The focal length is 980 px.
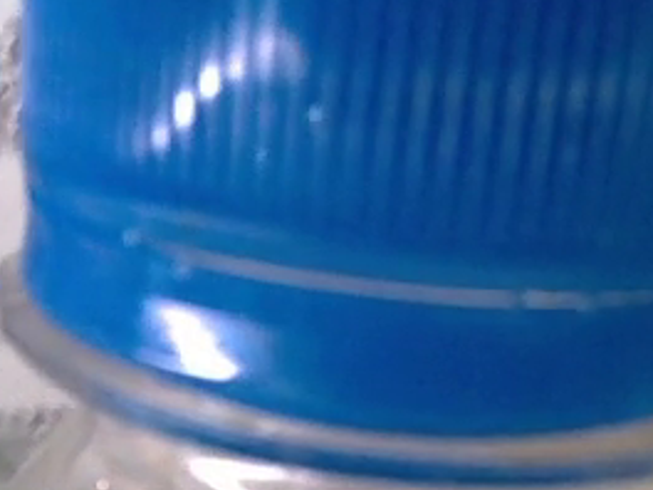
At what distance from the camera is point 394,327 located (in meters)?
0.163

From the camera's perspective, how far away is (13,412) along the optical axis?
819mm

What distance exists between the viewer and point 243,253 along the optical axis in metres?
0.163

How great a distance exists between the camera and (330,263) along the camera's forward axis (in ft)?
0.528

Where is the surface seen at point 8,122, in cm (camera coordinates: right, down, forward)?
(-19.5, -7.4, 61.0)

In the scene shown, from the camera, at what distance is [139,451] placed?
16.6cm

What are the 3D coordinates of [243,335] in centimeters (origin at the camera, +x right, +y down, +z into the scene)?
(-1.4, 1.5, 16.4)

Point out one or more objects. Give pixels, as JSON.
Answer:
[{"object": "cap", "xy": [434, 95]}]

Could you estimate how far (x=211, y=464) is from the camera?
165mm

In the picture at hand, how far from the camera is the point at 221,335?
16.5 centimetres

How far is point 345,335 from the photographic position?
16.2 centimetres
